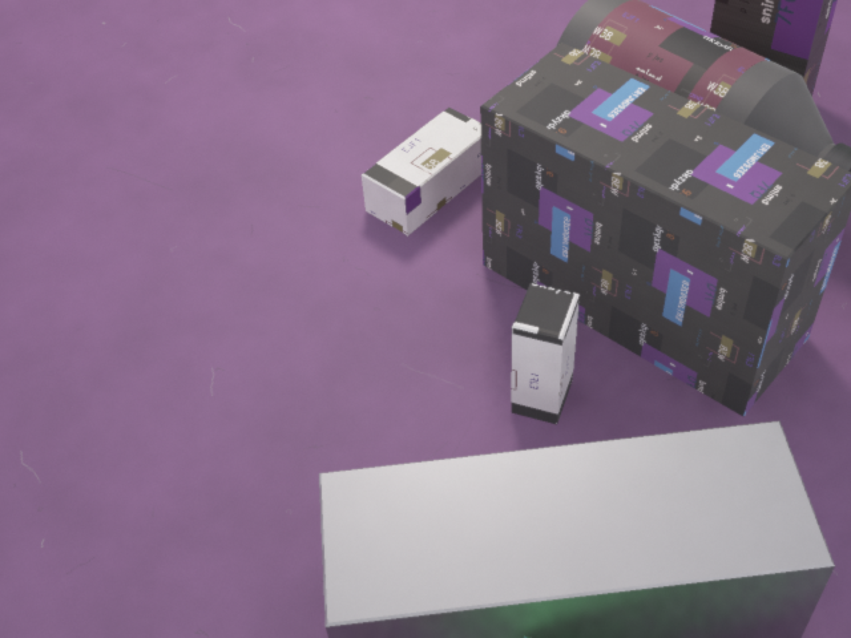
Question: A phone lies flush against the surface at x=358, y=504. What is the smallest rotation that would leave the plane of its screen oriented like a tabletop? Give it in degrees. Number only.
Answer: 0

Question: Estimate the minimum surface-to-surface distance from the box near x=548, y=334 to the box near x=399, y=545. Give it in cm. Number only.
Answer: 5.8

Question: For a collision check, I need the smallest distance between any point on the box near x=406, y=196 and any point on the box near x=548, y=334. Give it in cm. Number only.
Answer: 10.3

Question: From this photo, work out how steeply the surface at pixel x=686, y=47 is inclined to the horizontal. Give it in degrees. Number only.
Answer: 7

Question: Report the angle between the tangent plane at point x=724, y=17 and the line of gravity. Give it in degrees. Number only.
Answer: 0

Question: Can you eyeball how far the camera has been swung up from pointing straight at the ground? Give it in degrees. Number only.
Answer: 41

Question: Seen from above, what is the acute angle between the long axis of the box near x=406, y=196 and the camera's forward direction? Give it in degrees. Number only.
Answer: 45

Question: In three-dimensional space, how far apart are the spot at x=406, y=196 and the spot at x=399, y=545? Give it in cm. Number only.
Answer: 22.1

